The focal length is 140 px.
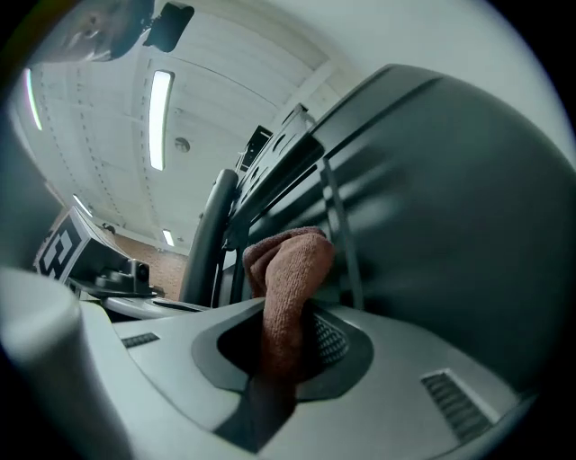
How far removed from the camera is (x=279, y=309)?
73 millimetres

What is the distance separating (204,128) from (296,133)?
1.792m

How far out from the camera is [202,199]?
209.5 centimetres

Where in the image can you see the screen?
(431,197)

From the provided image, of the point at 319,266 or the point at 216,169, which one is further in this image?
the point at 216,169

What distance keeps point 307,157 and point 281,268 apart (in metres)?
0.095

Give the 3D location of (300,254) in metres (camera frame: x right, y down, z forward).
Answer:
(0.009, 0.018, 0.096)

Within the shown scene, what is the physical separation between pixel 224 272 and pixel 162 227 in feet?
11.941

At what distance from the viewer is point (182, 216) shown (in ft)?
7.837

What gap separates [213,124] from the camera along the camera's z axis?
1185mm

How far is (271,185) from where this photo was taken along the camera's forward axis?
0.142 meters

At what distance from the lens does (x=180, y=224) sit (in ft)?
8.496

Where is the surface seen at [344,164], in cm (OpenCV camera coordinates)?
(7.9, -8.9, 16.9)

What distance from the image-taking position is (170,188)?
1794 mm

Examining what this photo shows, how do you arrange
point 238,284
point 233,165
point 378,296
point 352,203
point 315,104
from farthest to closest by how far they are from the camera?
point 233,165
point 315,104
point 238,284
point 352,203
point 378,296

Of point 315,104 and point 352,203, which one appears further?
point 315,104

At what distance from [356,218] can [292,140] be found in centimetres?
10.0

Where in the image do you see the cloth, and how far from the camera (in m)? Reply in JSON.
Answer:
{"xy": [290, 269], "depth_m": 0.090}

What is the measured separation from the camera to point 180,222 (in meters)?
2.535
